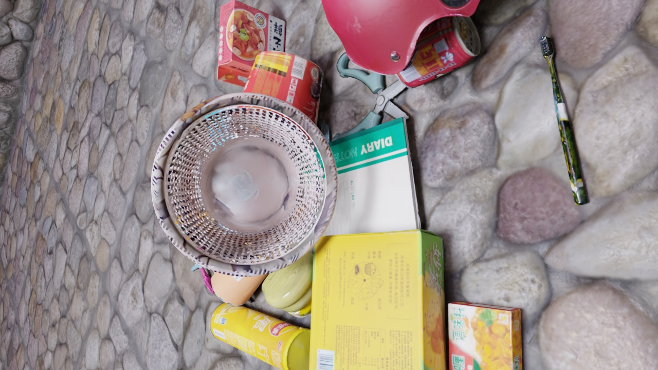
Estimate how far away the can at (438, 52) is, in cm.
58.0
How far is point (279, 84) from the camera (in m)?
0.68
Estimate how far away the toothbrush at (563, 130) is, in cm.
49.2
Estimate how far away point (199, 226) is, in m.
0.90
